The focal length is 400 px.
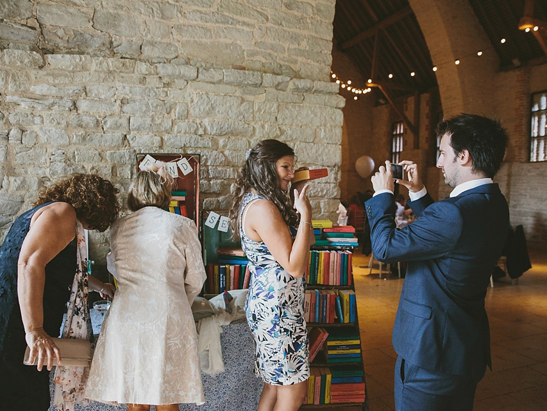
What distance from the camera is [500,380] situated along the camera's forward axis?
337 centimetres

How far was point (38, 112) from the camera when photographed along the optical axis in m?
2.98

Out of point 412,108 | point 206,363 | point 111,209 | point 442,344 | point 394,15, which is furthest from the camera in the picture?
point 412,108

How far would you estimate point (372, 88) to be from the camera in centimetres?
1660

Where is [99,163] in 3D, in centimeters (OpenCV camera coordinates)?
(-138, -33, 313)

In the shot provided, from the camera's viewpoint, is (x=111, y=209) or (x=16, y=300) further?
(x=111, y=209)

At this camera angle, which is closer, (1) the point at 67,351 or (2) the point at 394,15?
(1) the point at 67,351

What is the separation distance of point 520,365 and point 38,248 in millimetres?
3988

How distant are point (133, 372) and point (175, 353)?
203 mm

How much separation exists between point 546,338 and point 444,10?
8103 millimetres

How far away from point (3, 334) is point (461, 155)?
197 cm

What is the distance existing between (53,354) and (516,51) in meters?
12.4

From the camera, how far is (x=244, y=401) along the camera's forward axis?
98.6 inches

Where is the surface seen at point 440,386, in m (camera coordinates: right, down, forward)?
(0.66, 0.72, 1.61)

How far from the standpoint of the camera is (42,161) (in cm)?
301

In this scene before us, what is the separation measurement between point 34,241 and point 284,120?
2.45m

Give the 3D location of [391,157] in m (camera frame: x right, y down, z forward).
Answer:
(4.73, -1.94, 16.23)

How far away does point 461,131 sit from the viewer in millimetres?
1629

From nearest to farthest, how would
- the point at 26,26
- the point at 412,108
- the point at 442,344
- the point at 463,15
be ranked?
1. the point at 442,344
2. the point at 26,26
3. the point at 463,15
4. the point at 412,108

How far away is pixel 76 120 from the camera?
3052 mm

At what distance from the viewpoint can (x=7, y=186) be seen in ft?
9.68

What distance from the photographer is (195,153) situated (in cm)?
334

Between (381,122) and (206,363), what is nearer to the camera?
(206,363)
